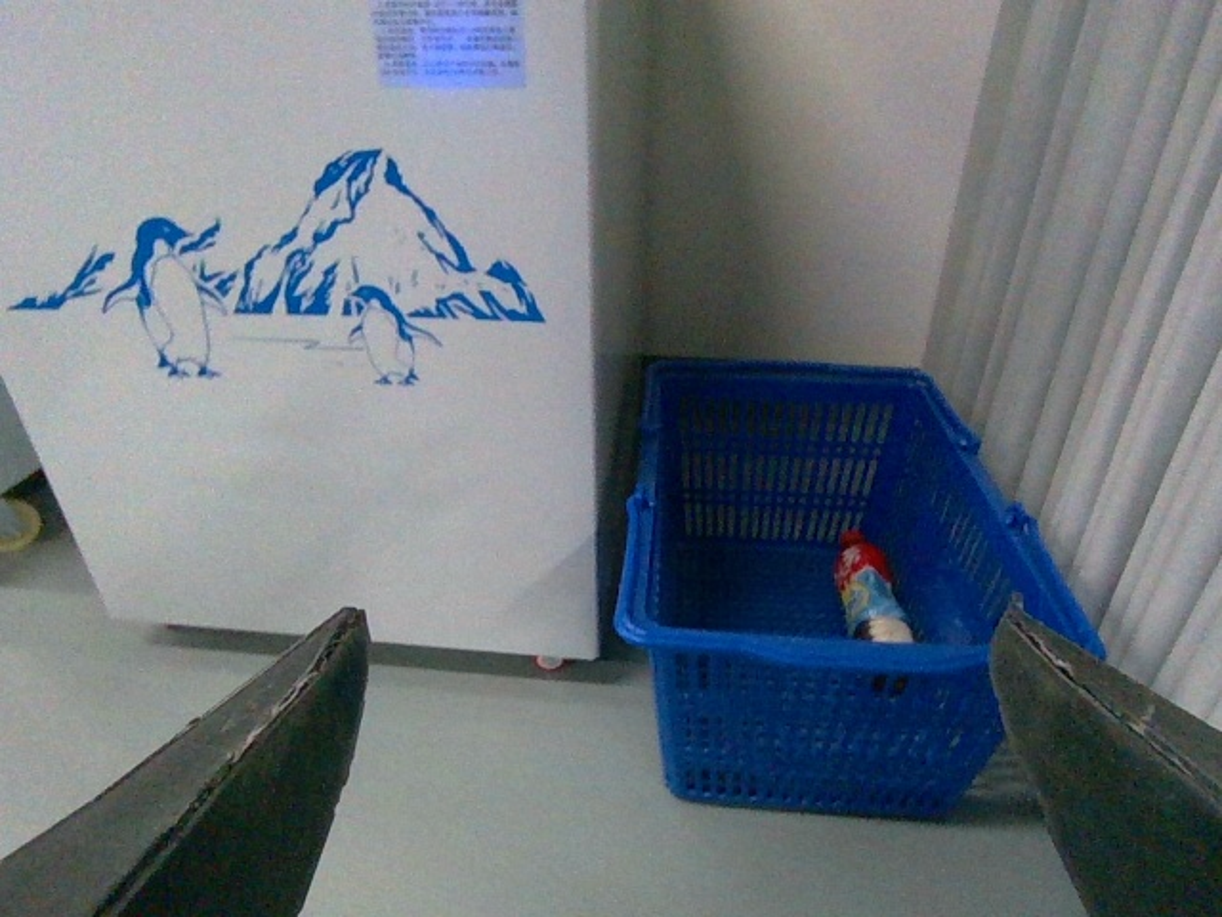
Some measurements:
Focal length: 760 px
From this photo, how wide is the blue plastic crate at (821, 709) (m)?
0.325 meters

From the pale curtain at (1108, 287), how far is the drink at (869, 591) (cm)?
35.8 centimeters

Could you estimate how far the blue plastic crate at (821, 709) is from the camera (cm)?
59.4 centimeters

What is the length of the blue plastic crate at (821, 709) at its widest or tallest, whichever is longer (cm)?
46.5 centimeters

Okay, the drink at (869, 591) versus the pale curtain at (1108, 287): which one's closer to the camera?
the pale curtain

